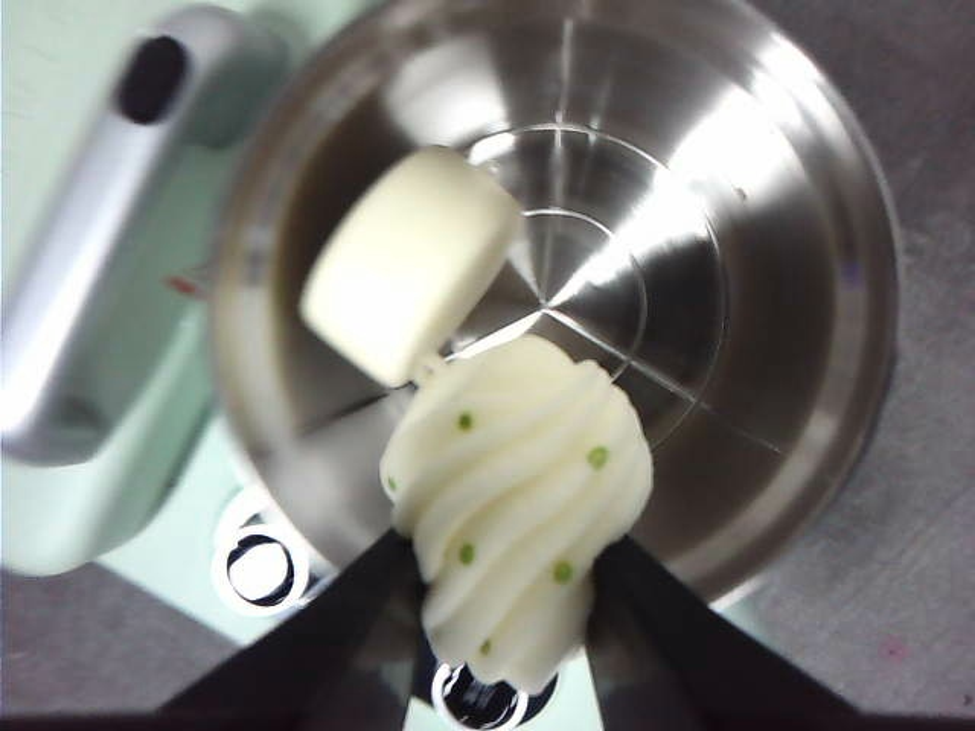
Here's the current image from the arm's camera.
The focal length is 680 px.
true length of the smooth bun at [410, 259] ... 2.4 inches
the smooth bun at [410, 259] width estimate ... 1.7 inches
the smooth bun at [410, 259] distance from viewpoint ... 6.5 inches
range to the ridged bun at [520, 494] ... 4.0 inches
